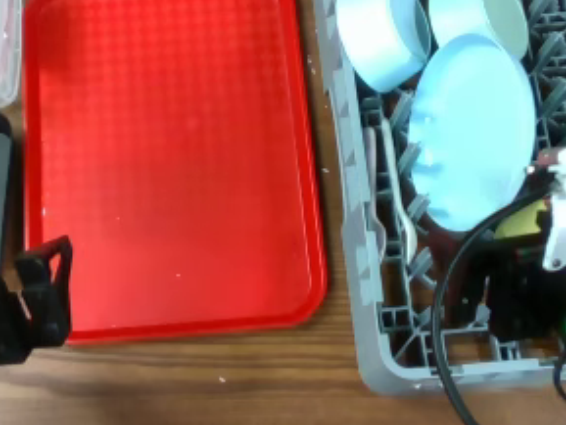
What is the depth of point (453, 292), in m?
0.606
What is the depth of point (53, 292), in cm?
59.6
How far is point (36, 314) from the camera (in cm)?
60.1
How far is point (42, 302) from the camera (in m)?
0.594
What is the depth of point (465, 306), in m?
0.606
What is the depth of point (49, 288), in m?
0.592
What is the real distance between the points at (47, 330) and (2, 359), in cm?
3.5
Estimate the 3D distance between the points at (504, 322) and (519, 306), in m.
0.015
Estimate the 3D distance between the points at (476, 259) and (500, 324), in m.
0.046
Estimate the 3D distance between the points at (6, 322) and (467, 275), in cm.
30.5
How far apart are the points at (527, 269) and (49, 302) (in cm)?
31.4
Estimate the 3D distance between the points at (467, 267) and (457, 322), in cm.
4.8
